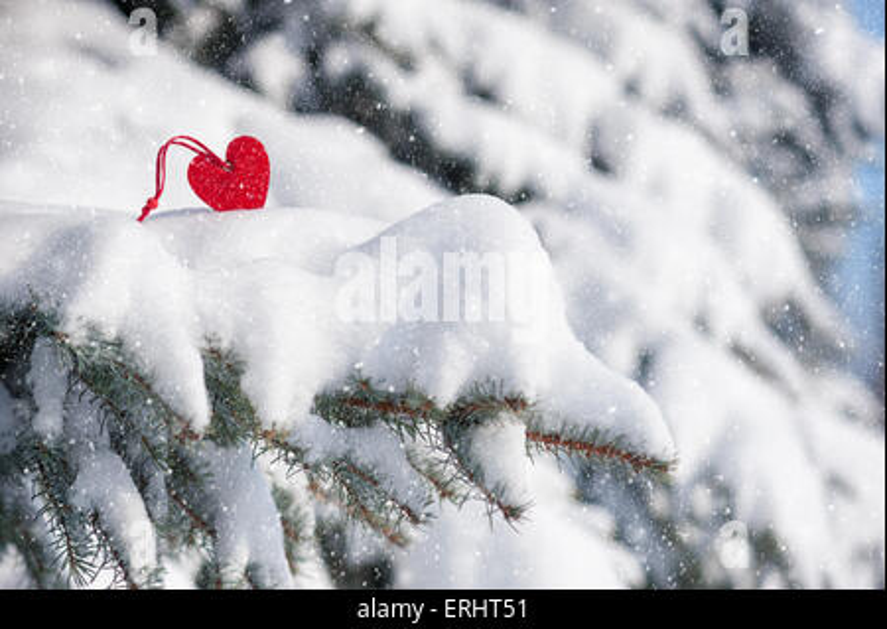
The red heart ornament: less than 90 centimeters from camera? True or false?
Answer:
True.
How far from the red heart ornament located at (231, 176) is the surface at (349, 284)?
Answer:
Approximately 18.2 centimeters.
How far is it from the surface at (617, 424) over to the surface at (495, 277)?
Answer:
Approximately 9.1 centimeters.
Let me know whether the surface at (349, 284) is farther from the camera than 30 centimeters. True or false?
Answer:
True.
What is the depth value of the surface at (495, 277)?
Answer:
Approximately 41.0 centimeters.
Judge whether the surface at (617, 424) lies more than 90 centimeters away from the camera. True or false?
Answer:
False.
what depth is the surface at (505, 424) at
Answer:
Approximately 40.5 centimeters.
